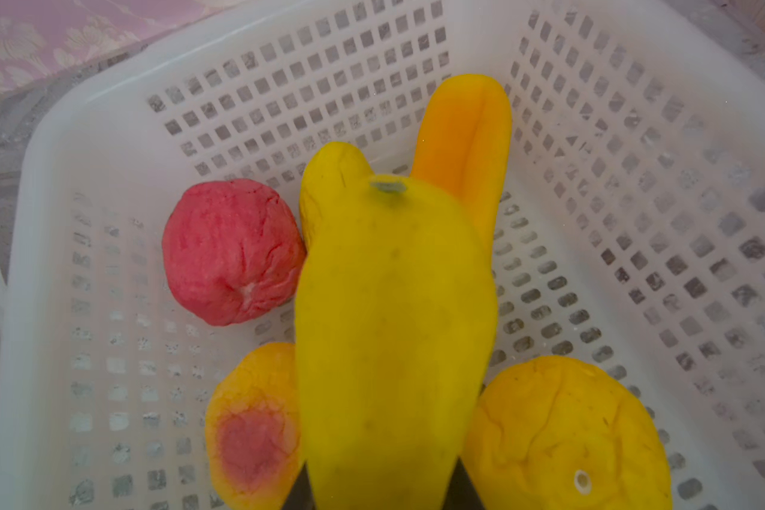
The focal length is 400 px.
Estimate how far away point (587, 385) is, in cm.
13.6
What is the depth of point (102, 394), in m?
0.15
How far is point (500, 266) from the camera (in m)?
0.23
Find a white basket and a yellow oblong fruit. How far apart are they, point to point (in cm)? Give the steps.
White basket: pixel (710, 256), depth ~ 15.6 cm
Yellow oblong fruit: pixel (383, 418), depth ~ 6.5 cm
Difference across the image ~ 12.8 cm
Depth difference = 15.6 - 6.5 = 9.1 cm
Distance = sqrt(difference across the image**2 + depth difference**2) = sqrt(12.8**2 + 9.1**2) = 15.7 cm
